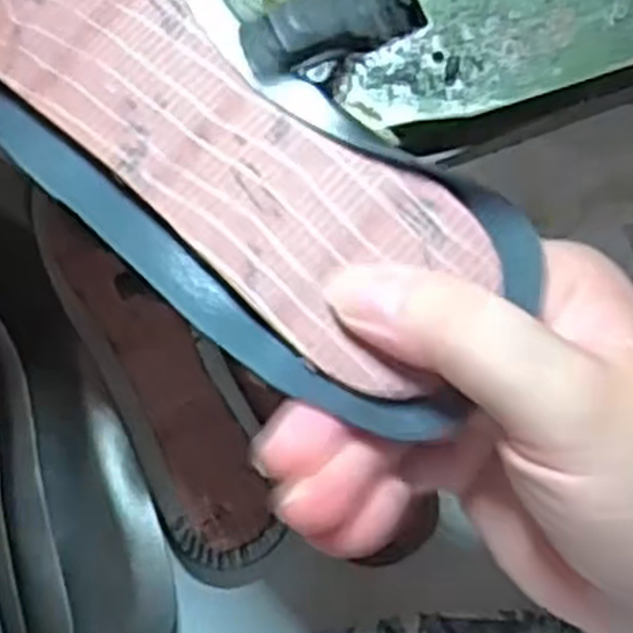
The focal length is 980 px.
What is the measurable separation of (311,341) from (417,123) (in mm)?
64

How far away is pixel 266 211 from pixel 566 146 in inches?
8.68

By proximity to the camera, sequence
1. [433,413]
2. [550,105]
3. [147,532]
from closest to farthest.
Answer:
1. [433,413]
2. [550,105]
3. [147,532]

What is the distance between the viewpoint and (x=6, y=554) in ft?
1.278

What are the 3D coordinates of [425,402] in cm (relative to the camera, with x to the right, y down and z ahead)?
(2.5, 2.0, 23.2)

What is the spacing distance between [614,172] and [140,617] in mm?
270

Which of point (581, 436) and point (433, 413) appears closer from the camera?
point (581, 436)

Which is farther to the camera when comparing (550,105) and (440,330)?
(550,105)

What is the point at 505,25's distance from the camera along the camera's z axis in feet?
0.817

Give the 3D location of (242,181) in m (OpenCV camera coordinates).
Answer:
(-0.018, -0.033, 0.238)

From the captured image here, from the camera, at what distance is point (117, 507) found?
1.340 feet

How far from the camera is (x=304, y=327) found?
233 mm

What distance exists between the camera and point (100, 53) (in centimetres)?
24.4

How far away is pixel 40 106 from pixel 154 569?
225 millimetres

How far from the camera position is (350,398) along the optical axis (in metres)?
0.231

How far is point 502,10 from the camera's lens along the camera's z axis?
0.819 ft

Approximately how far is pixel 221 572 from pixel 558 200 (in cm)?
21.3

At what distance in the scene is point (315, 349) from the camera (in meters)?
0.232

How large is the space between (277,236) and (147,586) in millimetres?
222

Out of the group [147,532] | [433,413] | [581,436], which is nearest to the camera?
[581,436]

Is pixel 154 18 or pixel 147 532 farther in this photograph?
pixel 147 532

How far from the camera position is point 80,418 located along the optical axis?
1.339 ft

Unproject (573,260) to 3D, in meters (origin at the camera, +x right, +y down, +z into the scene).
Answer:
(0.061, -0.014, 0.238)
